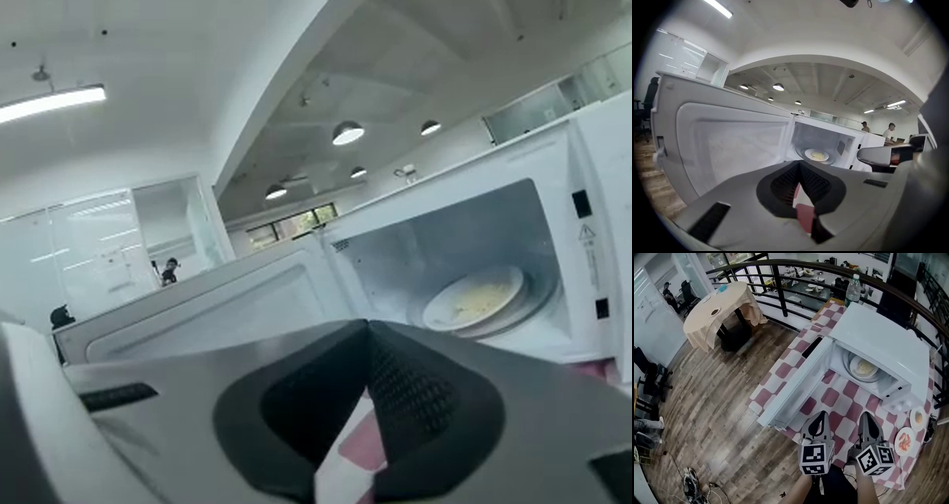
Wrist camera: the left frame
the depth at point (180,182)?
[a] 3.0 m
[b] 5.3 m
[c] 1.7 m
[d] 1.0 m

a

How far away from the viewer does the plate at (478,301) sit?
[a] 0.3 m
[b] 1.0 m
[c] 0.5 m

a

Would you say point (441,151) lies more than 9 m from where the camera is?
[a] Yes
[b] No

b

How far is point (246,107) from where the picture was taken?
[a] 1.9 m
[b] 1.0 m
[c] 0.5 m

a

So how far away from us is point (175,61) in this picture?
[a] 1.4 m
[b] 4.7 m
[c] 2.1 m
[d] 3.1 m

c

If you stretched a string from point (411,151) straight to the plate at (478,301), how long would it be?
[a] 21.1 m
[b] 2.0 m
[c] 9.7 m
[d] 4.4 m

d

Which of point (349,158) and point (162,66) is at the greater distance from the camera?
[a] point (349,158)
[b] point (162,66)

a

